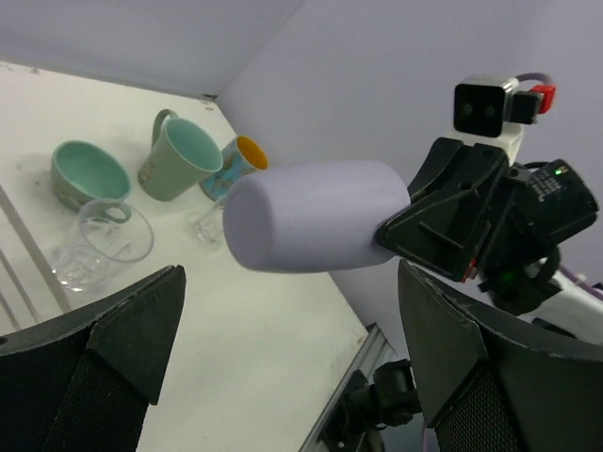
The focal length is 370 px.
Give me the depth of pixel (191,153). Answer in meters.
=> It's 0.617 m away.
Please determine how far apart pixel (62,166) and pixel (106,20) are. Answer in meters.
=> Roughly 0.300 m in a straight line.
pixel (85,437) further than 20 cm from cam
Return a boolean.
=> false
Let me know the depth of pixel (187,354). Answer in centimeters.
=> Estimated at 48.3 cm.
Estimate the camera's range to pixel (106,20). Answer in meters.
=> It's roughly 0.594 m from the lens.
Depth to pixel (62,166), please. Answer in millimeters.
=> Depth: 453 mm.
